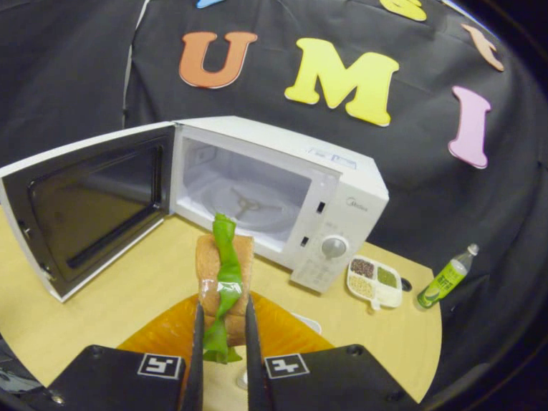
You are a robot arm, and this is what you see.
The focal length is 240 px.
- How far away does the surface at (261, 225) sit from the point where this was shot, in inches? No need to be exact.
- 20 inches
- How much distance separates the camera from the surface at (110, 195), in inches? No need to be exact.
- 12 inches
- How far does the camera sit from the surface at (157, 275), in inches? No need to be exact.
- 14 inches
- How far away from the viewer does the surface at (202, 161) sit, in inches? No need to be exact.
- 22 inches
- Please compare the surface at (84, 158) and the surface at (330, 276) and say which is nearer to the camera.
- The surface at (84, 158)
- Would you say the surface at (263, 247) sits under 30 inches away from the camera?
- Yes
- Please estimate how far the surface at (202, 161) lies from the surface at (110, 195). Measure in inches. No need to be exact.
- 11 inches
